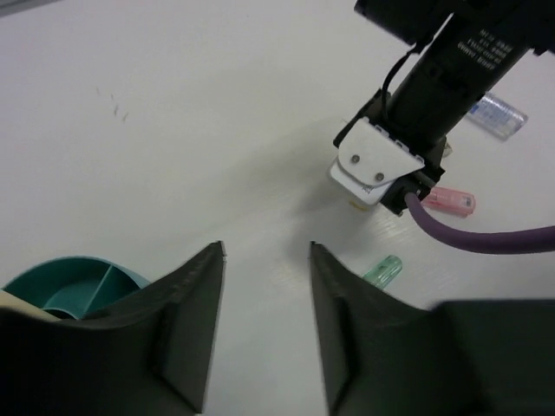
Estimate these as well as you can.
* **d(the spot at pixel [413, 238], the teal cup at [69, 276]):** 36.7 cm.
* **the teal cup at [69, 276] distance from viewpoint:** 31.5 cm.
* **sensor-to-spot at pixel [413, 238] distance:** 40.4 cm.
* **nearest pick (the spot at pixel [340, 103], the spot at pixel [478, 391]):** The spot at pixel [478, 391].
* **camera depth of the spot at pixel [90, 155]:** 42.2 cm.
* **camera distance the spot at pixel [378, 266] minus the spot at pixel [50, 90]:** -6.5 cm.
